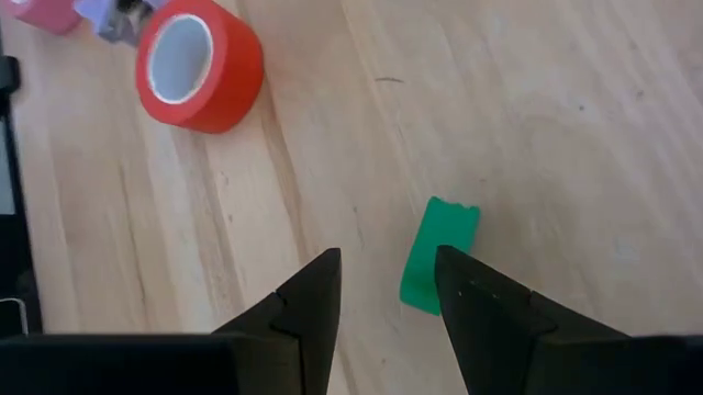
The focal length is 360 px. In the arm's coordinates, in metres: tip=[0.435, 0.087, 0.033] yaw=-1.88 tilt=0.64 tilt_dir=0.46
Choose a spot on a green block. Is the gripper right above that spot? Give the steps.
Green block: pixel (450, 219)
Going straight down, the gripper lands at: (402, 257)
Error right in the picture ~ 0.015 m
Error up in the picture ~ 0.012 m
Picture right, in the arm's axes = (cos(yaw), sin(yaw)) = (cos(-1.88), sin(-1.88)) = (-0.304, -0.953)
Picture up, in the arm's axes = (-sin(yaw), cos(yaw)) = (0.953, -0.304)
Move = error right * picture right + error up * picture up = 0.015 * (-0.304, -0.953) + 0.012 * (0.953, -0.304) = (0.007, -0.018) m
Goal = tip + move = (0.435, 0.087) + (0.007, -0.018) = (0.442, 0.069) m
Distance to move = sqrt(0.007**2 + (-0.018)**2) = 0.019 m
Lined up (within 0.02 m)? 0.019 < 0.02, so yes
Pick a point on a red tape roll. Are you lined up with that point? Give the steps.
Red tape roll: pixel (199, 56)
Going straight down, the gripper lands at: (402, 257)
Error right in the picture ~ -0.101 m
Error up in the picture ~ 0.093 m
Picture right, in the arm's axes = (cos(yaw), sin(yaw)) = (cos(-1.88), sin(-1.88)) = (-0.304, -0.953)
Picture up, in the arm's axes = (-sin(yaw), cos(yaw)) = (0.953, -0.304)
Move = error right * picture right + error up * picture up = -0.101 * (-0.304, -0.953) + 0.093 * (0.953, -0.304) = (0.119, 0.068) m
Goal = tip + move = (0.435, 0.087) + (0.119, 0.068) = (0.554, 0.155) m
Distance to move = sqrt(0.119**2 + 0.068**2) = 0.137 m
Lined up (within 0.02 m)? 0.137 >= 0.02, so no
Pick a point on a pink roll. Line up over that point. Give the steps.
Pink roll: pixel (49, 18)
Going straight down, the gripper lands at: (402, 257)
Error right in the picture ~ -0.242 m
Error up in the picture ~ 0.149 m
Picture right, in the arm's axes = (cos(yaw), sin(yaw)) = (cos(-1.88), sin(-1.88)) = (-0.304, -0.953)
Picture up, in the arm's axes = (-sin(yaw), cos(yaw)) = (0.953, -0.304)
Move = error right * picture right + error up * picture up = -0.242 * (-0.304, -0.953) + 0.149 * (0.953, -0.304) = (0.216, 0.185) m
Goal = tip + move = (0.435, 0.087) + (0.216, 0.185) = (0.651, 0.272) m
Distance to move = sqrt(0.216**2 + 0.185**2) = 0.284 m
Lined up before the move (within 0.02 m)? 0.284 >= 0.02, so no
